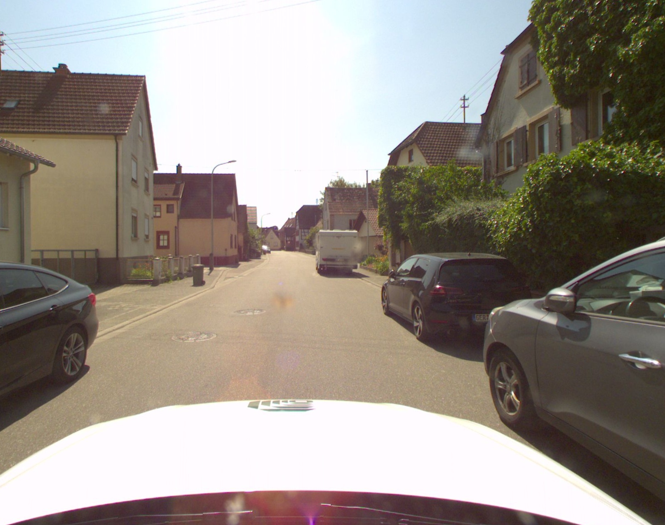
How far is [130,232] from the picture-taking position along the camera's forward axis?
17.8 m

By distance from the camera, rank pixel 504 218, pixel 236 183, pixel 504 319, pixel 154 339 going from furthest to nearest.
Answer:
1. pixel 236 183
2. pixel 504 218
3. pixel 154 339
4. pixel 504 319

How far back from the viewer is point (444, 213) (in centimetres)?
1183

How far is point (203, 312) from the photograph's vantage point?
9.72 metres

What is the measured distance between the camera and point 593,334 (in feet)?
8.96

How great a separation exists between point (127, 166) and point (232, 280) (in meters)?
7.75

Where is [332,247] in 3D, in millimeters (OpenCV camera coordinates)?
(-191, -925, 24037)

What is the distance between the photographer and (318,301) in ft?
39.0

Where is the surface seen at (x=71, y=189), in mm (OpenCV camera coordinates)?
(-11436, -3138, 15811)

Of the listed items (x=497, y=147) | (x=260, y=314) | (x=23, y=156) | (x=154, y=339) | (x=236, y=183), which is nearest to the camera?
(x=154, y=339)

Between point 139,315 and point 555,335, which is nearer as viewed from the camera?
point 555,335

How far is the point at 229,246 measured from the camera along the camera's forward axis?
3667 centimetres

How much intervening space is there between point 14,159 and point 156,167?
45.8ft

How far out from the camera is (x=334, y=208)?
178 feet

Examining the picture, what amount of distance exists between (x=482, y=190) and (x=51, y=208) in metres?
16.9

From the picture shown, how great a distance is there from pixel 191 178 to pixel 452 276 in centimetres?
3629

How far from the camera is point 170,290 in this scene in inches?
589

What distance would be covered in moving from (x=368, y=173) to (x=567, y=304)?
28942mm

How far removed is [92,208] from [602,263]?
18.2 m

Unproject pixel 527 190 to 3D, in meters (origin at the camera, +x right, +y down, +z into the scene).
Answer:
(3.16, -1.20, 7.21)

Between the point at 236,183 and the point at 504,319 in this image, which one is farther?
the point at 236,183

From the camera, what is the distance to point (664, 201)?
21.0 feet

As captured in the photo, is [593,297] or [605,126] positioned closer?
[593,297]
